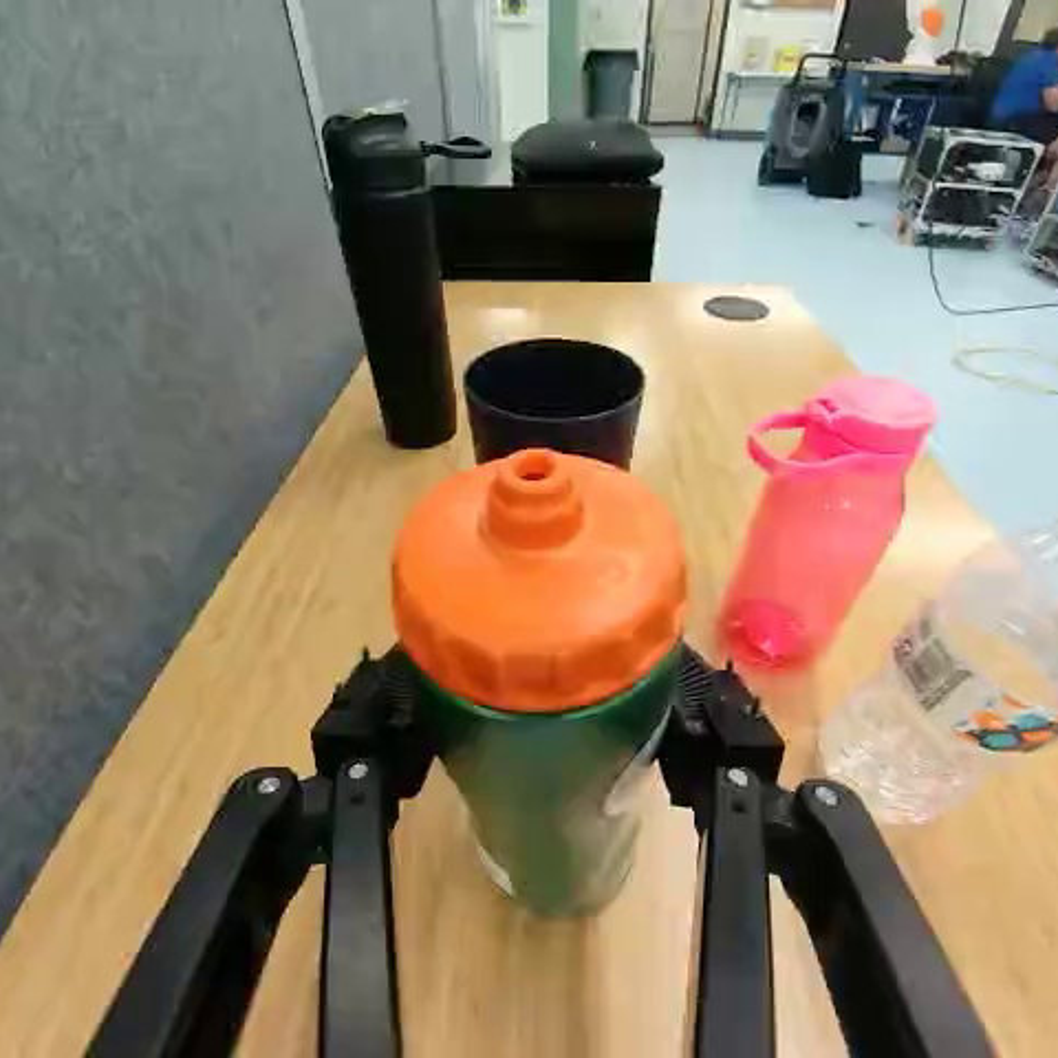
Prompt: If this photo were flipped top to bottom, would the pink bottle at (827, 512) appear to the left or right of the black cup?
Response: right

Prompt: If a gripper meant to grasp the leftmost of the pink bottle at (827, 512) or the black cup in the image slipped onto the other one, which did it end up grasping?
Response: the pink bottle

